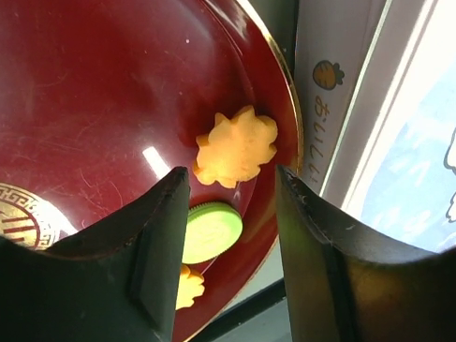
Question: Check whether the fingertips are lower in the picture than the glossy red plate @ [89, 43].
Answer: yes

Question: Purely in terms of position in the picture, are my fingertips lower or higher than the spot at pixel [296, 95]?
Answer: lower

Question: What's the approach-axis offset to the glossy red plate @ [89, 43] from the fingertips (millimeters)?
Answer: 26

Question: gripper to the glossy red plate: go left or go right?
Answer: left

